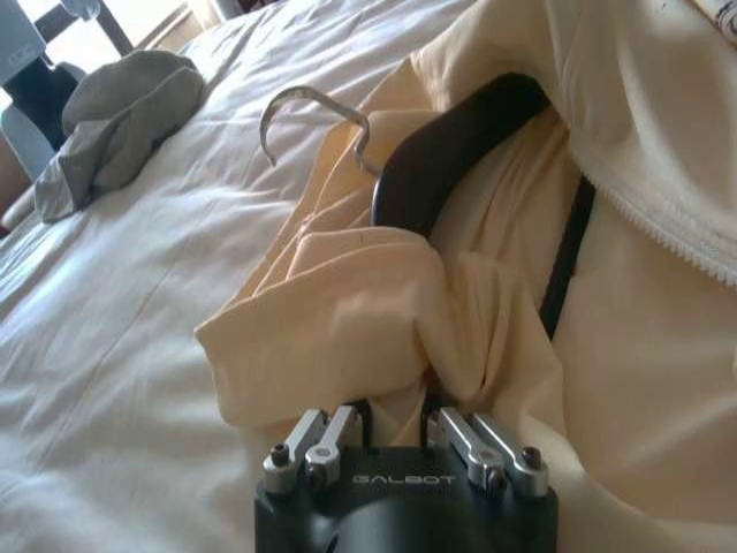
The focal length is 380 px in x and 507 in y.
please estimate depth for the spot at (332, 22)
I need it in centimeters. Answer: The camera is 59.4 cm from the spot at (332, 22).
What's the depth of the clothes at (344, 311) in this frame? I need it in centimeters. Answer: Approximately 18.6 cm.
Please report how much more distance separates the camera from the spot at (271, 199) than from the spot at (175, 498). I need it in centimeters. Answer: 14.8 cm more distance.
